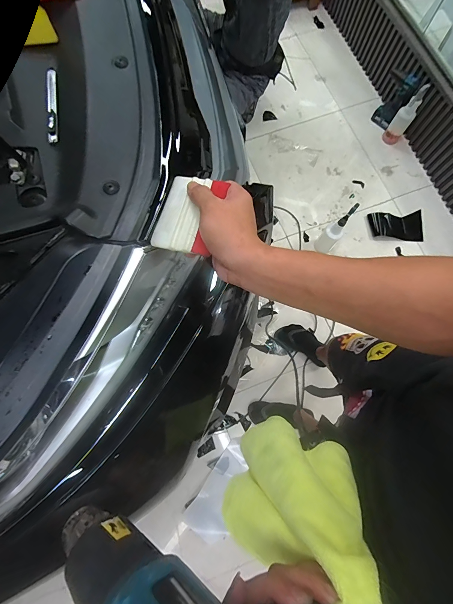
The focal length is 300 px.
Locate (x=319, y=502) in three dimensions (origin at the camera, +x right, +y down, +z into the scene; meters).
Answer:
(0.088, 0.190, 0.281)

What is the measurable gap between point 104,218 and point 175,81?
246 mm

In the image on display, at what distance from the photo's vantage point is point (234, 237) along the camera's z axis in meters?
0.299

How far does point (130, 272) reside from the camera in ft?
1.095

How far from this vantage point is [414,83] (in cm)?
139.5

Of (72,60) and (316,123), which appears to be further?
(316,123)

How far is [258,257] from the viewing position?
295mm

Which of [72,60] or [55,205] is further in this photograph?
[72,60]

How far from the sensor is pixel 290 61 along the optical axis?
5.610 ft

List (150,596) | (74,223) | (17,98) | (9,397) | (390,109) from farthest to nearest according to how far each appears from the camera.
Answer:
(390,109) → (17,98) → (74,223) → (9,397) → (150,596)

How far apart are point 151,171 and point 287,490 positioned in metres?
0.383

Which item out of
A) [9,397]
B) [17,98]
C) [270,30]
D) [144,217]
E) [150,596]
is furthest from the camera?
[270,30]

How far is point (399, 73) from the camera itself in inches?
57.40

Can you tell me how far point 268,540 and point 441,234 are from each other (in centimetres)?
171.0

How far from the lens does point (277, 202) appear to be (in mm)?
1506

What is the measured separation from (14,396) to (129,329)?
13.0 cm

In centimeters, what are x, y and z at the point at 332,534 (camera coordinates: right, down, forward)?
(9.0, 19.6, 24.9)

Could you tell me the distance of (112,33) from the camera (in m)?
0.409

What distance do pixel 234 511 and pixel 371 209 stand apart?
156.3cm

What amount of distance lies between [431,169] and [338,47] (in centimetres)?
97.0

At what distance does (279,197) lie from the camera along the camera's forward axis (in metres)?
1.514

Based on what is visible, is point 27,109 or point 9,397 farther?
point 27,109

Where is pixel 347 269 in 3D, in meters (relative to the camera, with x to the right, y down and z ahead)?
(0.115, -0.031, 0.282)
